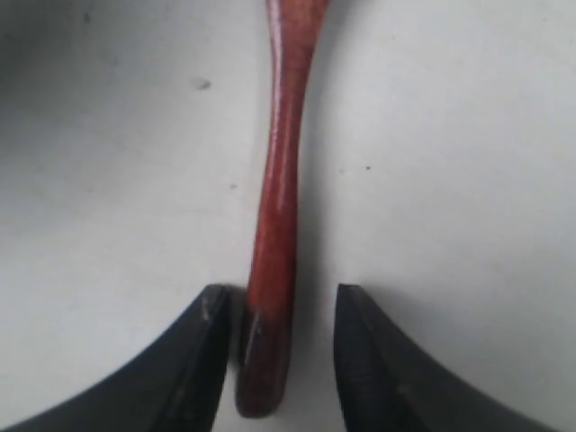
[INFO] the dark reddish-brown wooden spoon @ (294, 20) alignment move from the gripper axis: Right: 0.2 cm, up: 7.4 cm.
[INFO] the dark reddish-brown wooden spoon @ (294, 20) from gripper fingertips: 7.5 cm.
